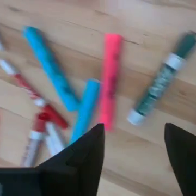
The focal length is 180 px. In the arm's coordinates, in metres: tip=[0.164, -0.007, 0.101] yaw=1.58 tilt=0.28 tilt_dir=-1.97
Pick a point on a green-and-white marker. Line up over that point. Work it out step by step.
Green-and-white marker: at (164, 79)
Where the gripper would land: (149, 94)
Offset right in the picture ≈ 0.015 m
Offset up in the picture ≈ 0.019 m
Picture right, in the arm's axes = (cos(yaw), sin(yaw)) = (cos(1.58), sin(1.58)) = (-0.009, 1.000)
Picture up, in the arm's axes = (-sin(yaw), cos(yaw)) = (-1.000, -0.009)
Move = offset right × picture right + offset up × picture up = 0.015 × (-0.009, 1.000) + 0.019 × (-1.000, -0.009) = (-0.019, 0.015) m
Target = tip + move = (0.164, -0.007) + (-0.019, 0.015) = (0.145, 0.008) m
Length of the move = √((-0.019)² + 0.015²) = 0.024 m
Lined up to begin with (within 0.02 m)? 0.024 ≥ 0.02, so no
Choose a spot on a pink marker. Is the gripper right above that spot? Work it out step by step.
Pink marker: at (108, 76)
Where the gripper would land: (149, 94)
Offset right in the picture ≈ -0.051 m
Offset up in the picture ≈ 0.018 m
Picture right, in the arm's axes = (cos(yaw), sin(yaw)) = (cos(1.58), sin(1.58)) = (-0.009, 1.000)
Picture up, in the arm's axes = (-sin(yaw), cos(yaw)) = (-1.000, -0.009)
Move = offset right × picture right + offset up × picture up = -0.051 × (-0.009, 1.000) + 0.018 × (-1.000, -0.009) = (-0.018, -0.051) m
Target = tip + move = (0.164, -0.007) + (-0.018, -0.051) = (0.146, -0.058) m
Length of the move = √((-0.018)² + (-0.051)²) = 0.054 m
Lined up (within 0.02 m)? 0.054 ≥ 0.02, so no
